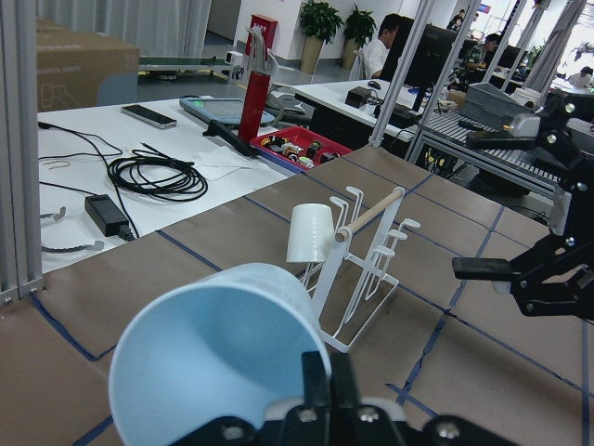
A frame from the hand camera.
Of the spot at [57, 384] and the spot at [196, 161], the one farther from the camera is the spot at [196, 161].
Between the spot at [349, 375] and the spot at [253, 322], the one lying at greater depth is the spot at [253, 322].
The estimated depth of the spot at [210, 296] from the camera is 212 mm.
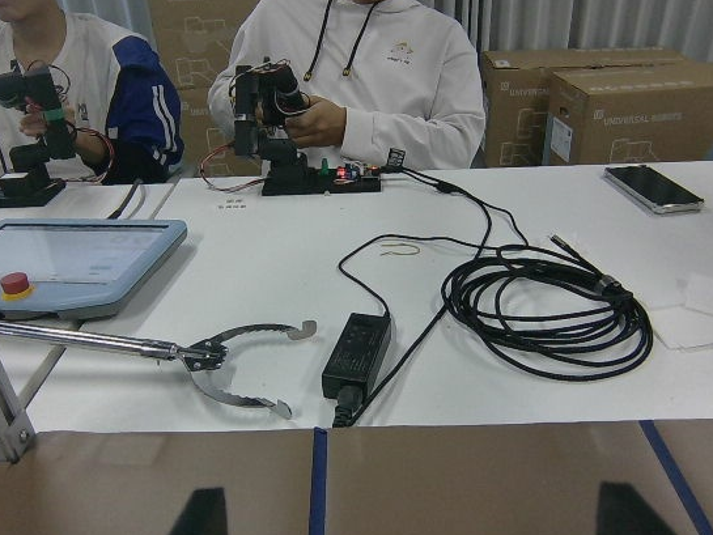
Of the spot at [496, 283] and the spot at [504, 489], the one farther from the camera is the spot at [496, 283].
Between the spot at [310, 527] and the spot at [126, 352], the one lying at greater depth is the spot at [126, 352].
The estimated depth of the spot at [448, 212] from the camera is 927 mm.
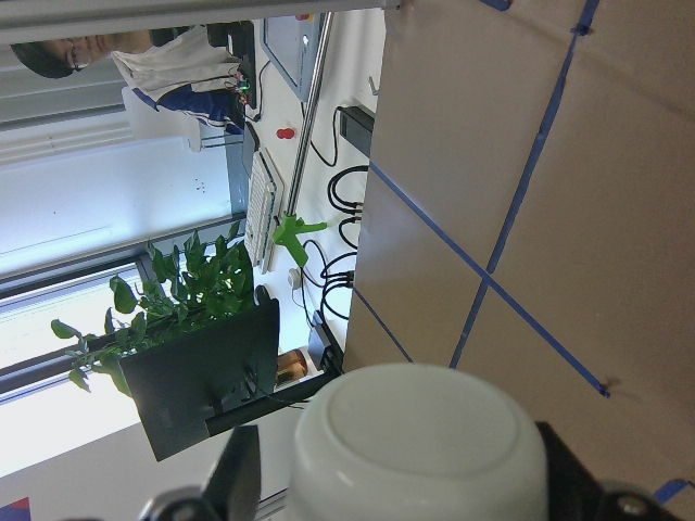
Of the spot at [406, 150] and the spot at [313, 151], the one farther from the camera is the spot at [313, 151].
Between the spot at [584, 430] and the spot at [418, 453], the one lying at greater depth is the spot at [584, 430].
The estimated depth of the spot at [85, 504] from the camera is 2233 mm.
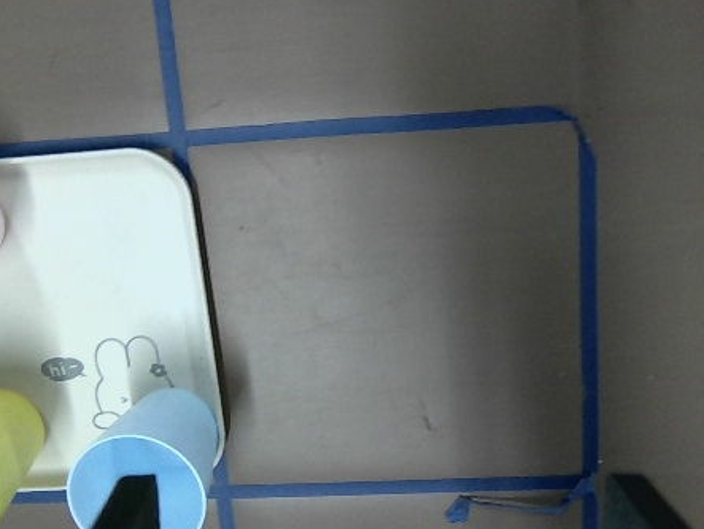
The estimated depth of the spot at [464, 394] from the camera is 476 mm.
